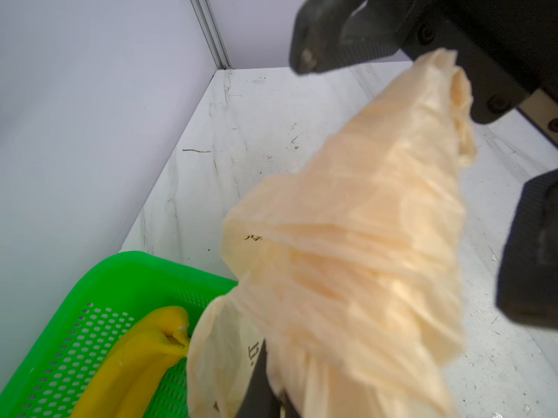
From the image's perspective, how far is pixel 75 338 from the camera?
27.5cm

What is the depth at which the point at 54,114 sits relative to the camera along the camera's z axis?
0.33m

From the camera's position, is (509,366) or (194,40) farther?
(194,40)

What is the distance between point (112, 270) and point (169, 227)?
0.441 feet

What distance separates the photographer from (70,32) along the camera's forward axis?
0.34m

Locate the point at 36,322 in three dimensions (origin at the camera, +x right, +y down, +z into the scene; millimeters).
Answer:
(-331, 145, 330)

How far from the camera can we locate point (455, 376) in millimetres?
251

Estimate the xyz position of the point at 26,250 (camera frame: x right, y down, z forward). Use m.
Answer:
(-0.328, 0.051, 0.313)

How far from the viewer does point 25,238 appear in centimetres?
31.1

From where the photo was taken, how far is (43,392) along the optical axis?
0.25 m

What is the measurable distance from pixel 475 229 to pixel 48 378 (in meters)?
0.54

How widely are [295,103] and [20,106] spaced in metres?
0.43

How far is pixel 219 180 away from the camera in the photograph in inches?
17.69

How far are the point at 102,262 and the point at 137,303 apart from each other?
0.07 metres

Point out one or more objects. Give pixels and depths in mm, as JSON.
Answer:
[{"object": "banana", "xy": [144, 354], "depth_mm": 252}]

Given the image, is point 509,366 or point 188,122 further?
point 188,122

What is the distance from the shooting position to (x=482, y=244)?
308 millimetres
